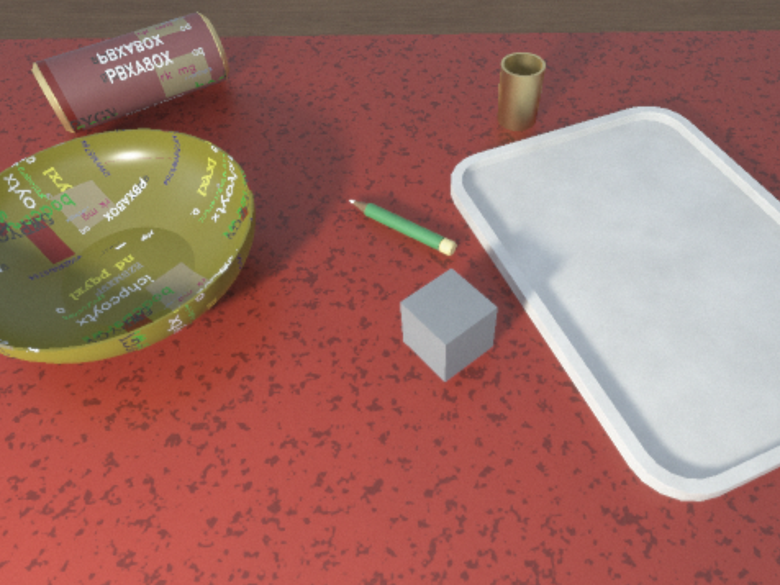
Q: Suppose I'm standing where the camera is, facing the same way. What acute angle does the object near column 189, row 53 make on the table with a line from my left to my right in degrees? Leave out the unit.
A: 32
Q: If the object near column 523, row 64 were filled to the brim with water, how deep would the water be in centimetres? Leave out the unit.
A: 4
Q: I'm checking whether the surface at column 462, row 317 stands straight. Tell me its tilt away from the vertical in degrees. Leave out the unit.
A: 90
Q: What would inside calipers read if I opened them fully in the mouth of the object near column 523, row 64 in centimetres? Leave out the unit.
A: 3
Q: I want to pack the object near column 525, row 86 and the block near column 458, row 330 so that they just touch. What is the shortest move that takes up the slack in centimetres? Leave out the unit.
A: 18
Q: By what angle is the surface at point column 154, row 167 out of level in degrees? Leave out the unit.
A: 44
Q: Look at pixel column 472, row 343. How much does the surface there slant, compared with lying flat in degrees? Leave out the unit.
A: 90
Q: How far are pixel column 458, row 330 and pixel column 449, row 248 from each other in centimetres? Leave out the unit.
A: 9
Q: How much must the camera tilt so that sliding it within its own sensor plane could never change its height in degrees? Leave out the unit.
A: 39
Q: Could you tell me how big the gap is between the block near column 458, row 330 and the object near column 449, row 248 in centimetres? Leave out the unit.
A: 4
